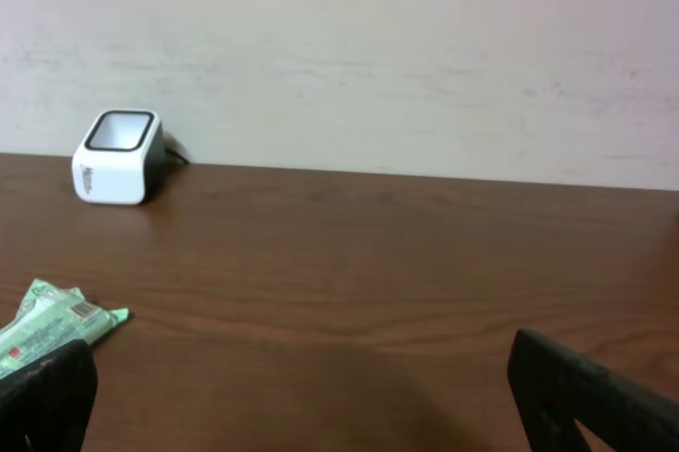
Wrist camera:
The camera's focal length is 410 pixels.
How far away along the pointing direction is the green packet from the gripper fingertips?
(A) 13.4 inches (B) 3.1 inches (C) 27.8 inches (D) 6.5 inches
(D)
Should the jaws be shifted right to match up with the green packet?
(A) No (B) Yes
(A)
